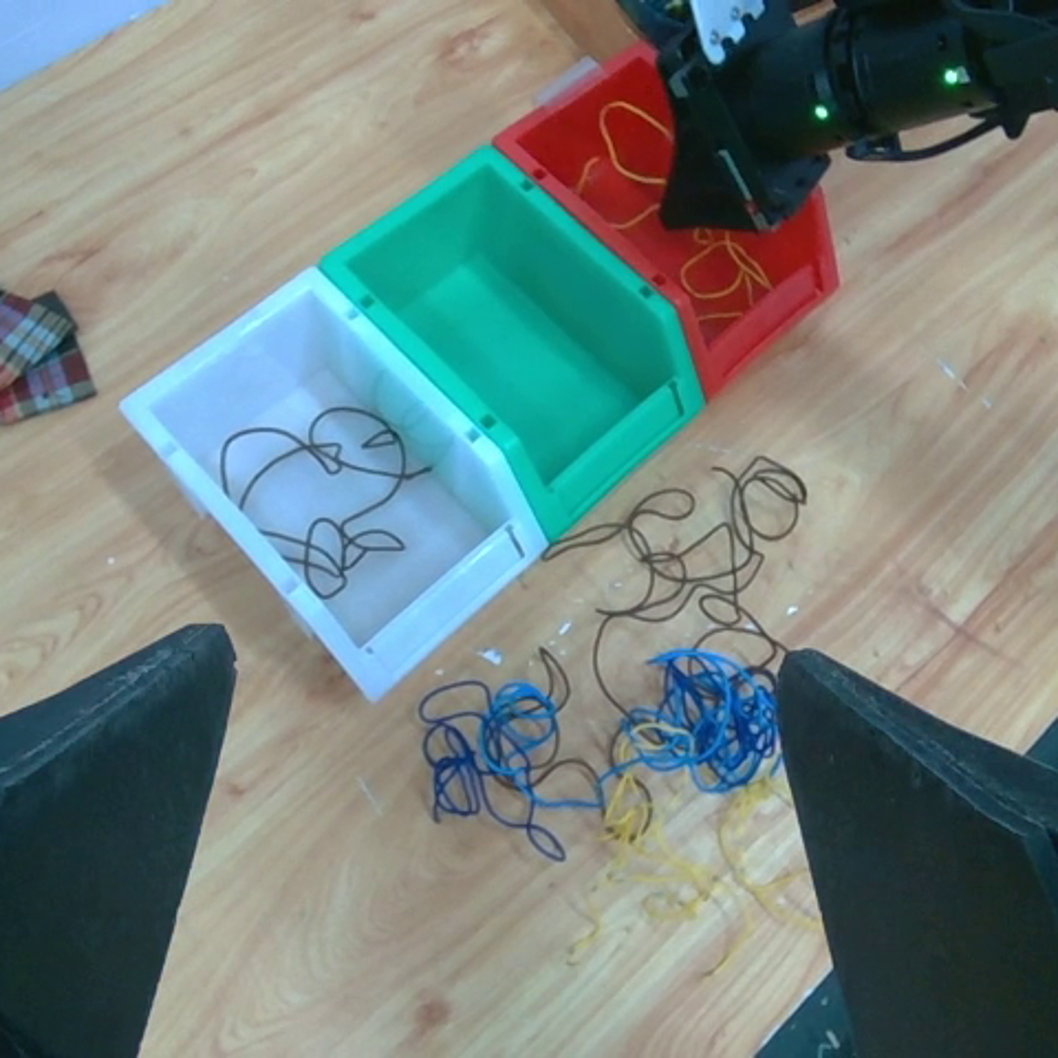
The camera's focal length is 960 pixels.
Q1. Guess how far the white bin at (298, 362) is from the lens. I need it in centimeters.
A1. 51.7 centimeters

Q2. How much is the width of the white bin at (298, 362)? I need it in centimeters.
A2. 11.9 centimeters

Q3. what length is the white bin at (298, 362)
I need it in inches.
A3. 7.2 inches

